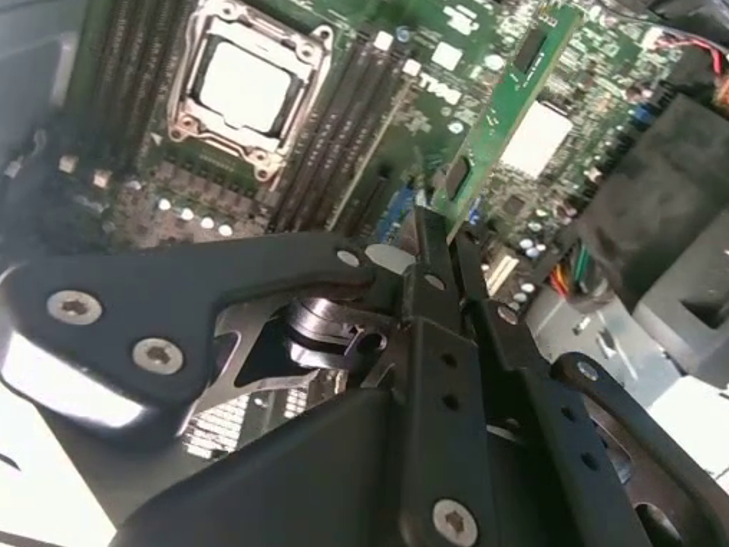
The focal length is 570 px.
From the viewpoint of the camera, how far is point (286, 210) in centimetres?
37.5

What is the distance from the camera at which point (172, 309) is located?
0.083m

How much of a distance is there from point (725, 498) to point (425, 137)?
28.4 centimetres

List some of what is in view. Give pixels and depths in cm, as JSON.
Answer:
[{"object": "motherboard", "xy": [158, 193], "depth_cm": 37.4}, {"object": "ram", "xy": [508, 106], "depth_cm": 15.7}]

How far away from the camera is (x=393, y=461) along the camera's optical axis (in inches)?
2.95

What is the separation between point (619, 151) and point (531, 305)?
0.124 m

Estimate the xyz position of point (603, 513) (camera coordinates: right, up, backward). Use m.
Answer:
(0.032, -0.033, -0.075)

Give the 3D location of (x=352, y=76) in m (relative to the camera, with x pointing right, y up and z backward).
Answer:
(-0.007, 0.114, -0.329)

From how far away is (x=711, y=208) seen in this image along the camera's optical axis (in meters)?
0.251

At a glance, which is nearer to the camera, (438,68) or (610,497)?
(610,497)

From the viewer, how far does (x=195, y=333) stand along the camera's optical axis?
81mm

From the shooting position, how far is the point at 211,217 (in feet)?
1.240

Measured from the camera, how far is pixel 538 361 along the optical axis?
0.390 feet

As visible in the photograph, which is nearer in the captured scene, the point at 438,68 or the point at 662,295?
the point at 662,295

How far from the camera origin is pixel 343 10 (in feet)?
1.028

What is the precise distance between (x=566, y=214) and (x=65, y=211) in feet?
1.081

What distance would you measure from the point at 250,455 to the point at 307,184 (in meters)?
0.306

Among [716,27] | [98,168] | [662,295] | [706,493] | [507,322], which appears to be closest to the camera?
[706,493]
